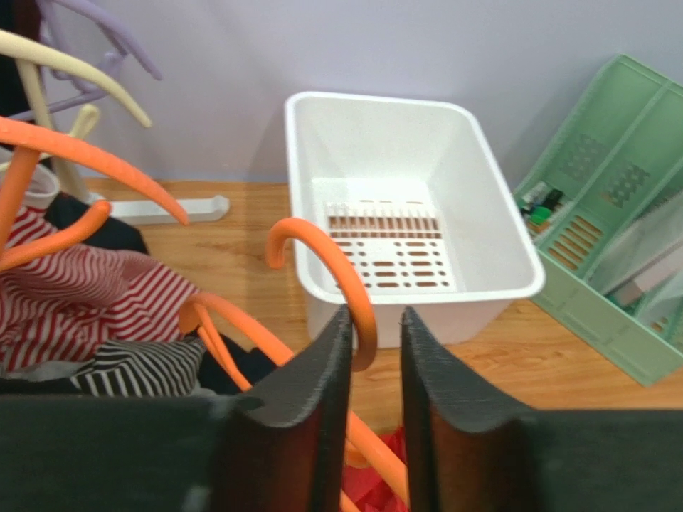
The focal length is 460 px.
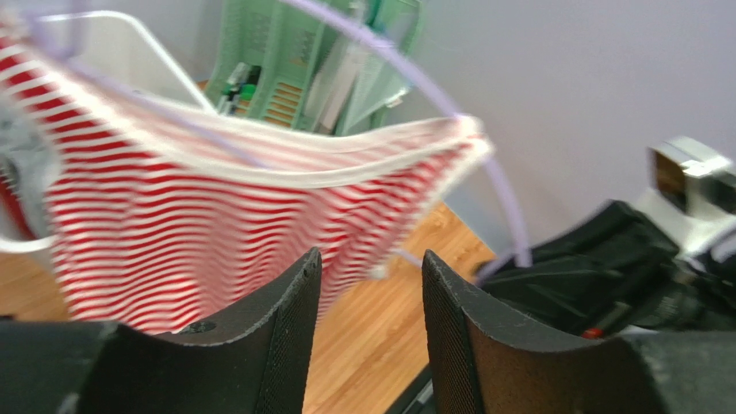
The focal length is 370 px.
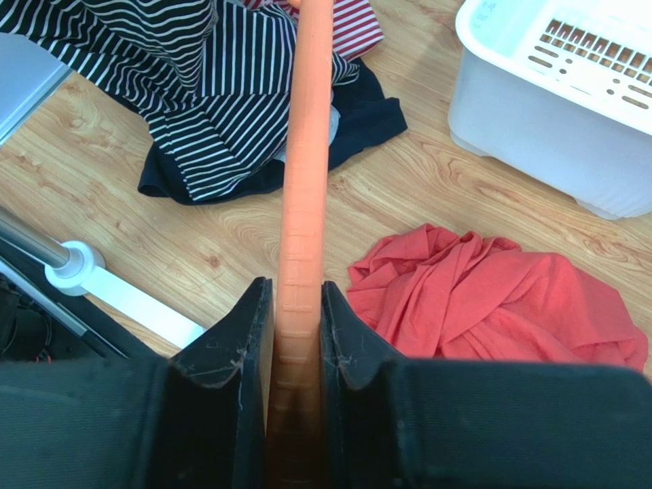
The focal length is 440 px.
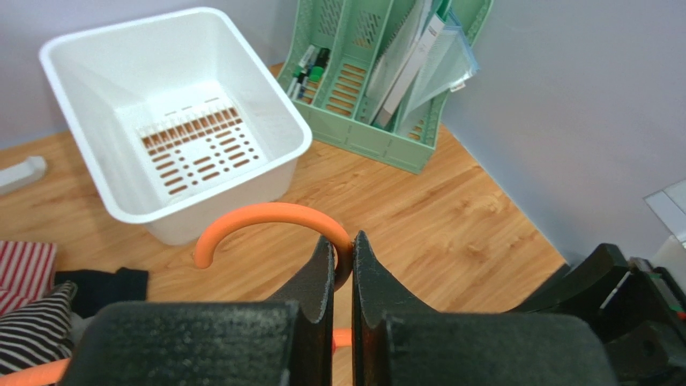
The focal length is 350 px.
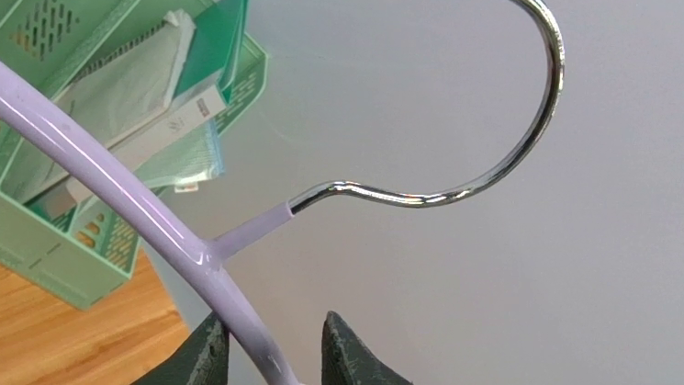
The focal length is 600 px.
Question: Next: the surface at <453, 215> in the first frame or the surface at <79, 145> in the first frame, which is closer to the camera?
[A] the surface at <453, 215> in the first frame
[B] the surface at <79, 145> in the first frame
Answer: B

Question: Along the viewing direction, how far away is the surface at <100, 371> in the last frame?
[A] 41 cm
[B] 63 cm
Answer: B

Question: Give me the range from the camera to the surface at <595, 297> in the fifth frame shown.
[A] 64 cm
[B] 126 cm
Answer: A

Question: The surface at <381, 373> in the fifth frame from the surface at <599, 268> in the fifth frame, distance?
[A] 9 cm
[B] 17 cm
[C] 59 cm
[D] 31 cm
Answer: C

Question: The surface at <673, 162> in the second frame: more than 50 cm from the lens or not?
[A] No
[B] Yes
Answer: A

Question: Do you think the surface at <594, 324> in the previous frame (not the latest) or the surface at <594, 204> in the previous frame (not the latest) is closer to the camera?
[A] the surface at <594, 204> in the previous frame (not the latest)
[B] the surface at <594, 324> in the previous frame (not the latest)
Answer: B

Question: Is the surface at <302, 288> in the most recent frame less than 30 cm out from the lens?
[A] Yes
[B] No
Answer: B

